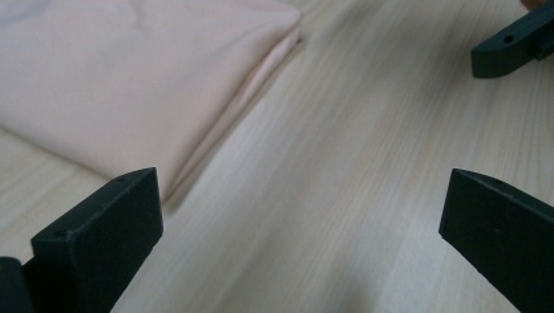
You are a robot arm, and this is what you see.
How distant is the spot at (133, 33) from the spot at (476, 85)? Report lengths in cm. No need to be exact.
25 centimeters

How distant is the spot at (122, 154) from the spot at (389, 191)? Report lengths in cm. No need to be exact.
15 centimeters

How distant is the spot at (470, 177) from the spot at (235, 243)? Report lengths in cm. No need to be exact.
10 centimeters

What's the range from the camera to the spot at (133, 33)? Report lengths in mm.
219 millimeters

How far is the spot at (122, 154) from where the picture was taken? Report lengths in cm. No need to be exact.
16 centimeters

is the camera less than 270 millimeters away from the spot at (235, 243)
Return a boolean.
True

